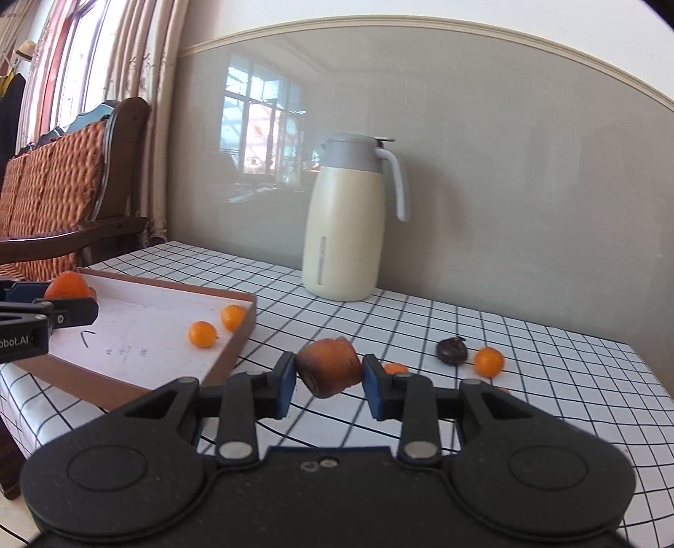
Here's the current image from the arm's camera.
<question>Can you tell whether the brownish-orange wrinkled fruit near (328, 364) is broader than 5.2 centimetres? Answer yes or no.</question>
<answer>No</answer>
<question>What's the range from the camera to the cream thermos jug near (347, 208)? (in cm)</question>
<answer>It's about 48.1 centimetres away.</answer>
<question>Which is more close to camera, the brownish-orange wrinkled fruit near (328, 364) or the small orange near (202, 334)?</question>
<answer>The brownish-orange wrinkled fruit is closer to the camera.</answer>
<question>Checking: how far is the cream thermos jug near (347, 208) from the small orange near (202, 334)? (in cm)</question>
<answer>Just about 28.5 centimetres.</answer>
